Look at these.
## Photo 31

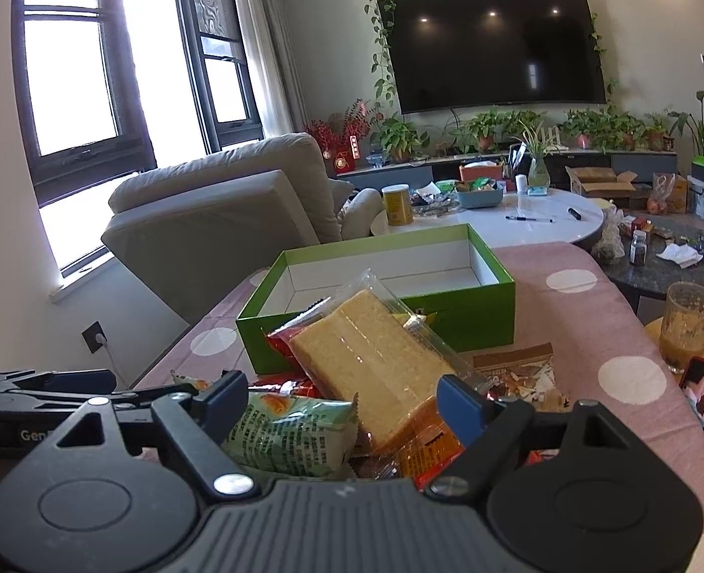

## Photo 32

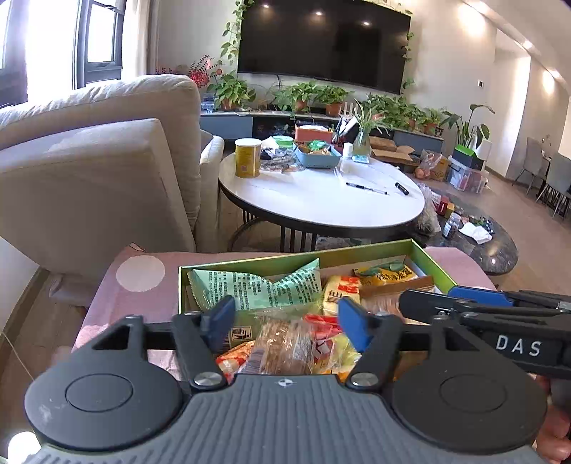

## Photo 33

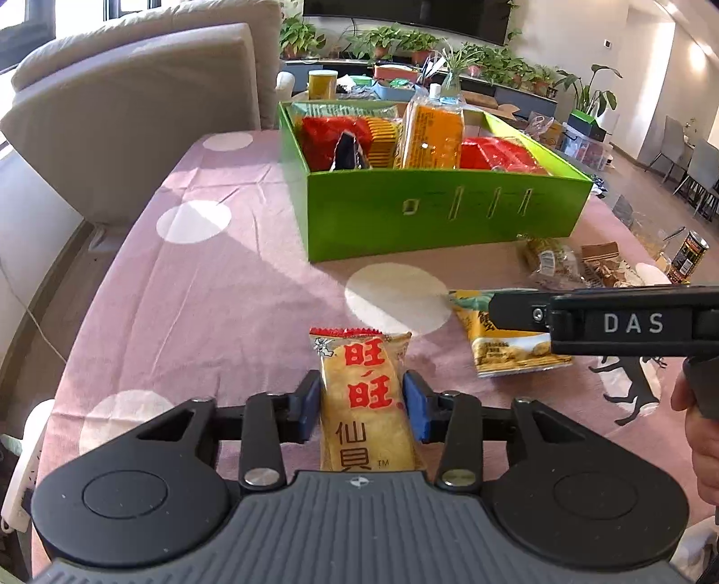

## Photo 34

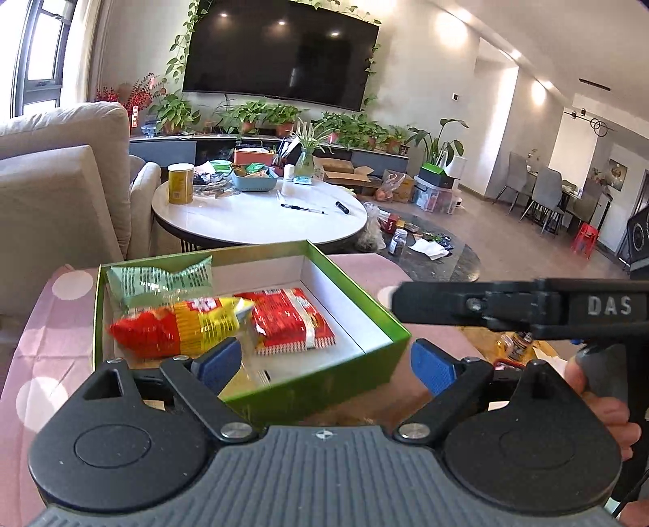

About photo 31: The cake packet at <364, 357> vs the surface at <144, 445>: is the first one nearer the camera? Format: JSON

{"value": false}

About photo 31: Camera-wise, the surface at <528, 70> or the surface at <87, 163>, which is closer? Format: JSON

{"value": "surface at <87, 163>"}

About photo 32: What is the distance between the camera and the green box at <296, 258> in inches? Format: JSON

{"value_in": 10.4}

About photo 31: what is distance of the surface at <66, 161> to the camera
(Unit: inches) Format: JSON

{"value_in": 38.8}

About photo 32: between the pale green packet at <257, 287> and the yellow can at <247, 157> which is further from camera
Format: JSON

{"value": "yellow can"}

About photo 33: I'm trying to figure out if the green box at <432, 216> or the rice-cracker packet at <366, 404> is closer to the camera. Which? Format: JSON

{"value": "rice-cracker packet"}

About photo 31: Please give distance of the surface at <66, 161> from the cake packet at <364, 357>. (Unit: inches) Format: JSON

{"value_in": 53.9}

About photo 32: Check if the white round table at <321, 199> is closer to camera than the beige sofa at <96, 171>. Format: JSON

{"value": false}

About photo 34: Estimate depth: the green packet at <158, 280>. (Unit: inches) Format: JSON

{"value_in": 11.3}

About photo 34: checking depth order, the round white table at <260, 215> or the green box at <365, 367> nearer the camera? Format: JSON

{"value": "green box"}

